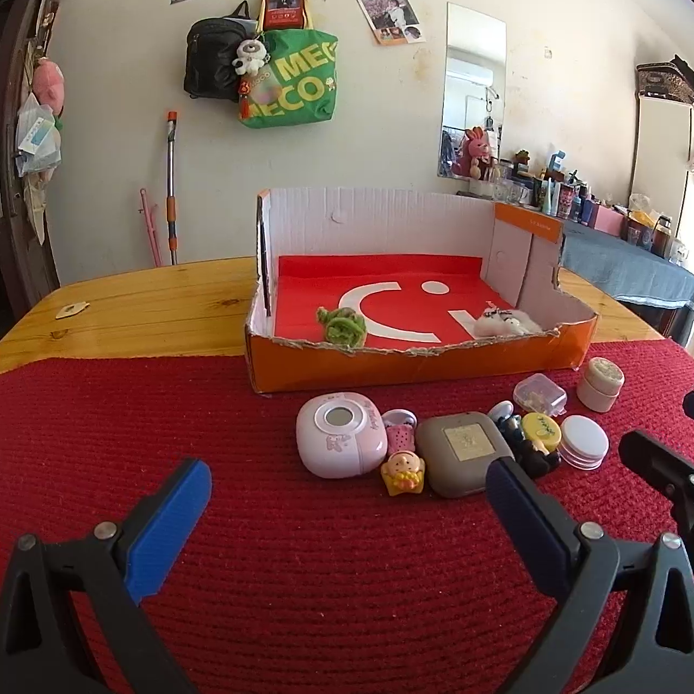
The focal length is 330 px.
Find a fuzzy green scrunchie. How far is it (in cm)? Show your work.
Pixel: (342, 324)
Endpoints: (324, 327), (365, 328)
Apparent span = sqrt((365 - 324)**2 + (328 - 327)**2) = 41 px
Physical span ~ 2.9 cm
Depth = focal length * physical span / apparent span = 330 * 2.9 / 41 = 23.3 cm
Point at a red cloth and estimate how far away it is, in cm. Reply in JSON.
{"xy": [303, 582], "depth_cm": 11.8}
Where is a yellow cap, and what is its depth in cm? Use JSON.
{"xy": [538, 427], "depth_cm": 17.7}
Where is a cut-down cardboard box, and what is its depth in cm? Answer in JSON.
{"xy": [514, 246], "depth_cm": 33.4}
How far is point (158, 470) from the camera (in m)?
0.157
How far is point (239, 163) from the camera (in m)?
1.046
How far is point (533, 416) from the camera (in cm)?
18.5
